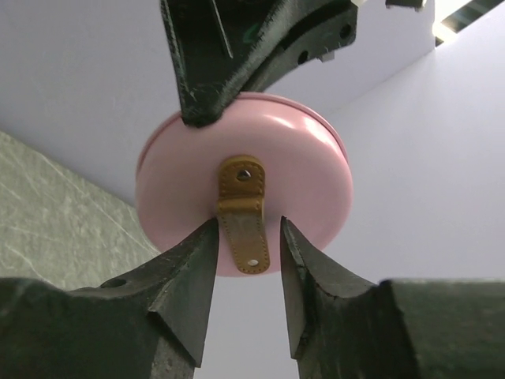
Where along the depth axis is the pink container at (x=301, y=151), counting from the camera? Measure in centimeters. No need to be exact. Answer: Around 13 centimeters.
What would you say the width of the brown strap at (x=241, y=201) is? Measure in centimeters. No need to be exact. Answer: About 2 centimeters.
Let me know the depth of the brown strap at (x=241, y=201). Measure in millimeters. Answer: The depth is 128 millimeters.
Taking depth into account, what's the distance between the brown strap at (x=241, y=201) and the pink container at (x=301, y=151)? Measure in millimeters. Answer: It's about 32 millimeters.
